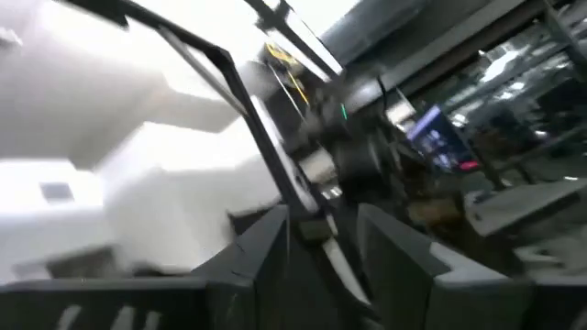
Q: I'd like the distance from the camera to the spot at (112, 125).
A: 3.10 m
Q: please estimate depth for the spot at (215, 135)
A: 4.03 m
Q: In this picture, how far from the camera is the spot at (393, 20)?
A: 3.00 m
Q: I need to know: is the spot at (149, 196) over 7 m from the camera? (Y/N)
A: N
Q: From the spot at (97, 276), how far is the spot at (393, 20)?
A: 3.99 m
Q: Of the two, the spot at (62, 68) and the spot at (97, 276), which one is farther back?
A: the spot at (97, 276)
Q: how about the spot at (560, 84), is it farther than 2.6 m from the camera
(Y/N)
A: Y
